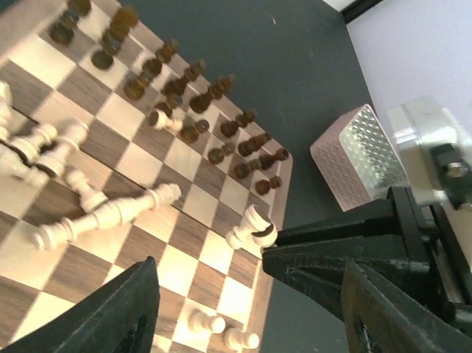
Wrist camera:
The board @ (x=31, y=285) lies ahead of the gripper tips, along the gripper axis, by six centimetres.
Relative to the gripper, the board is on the left.
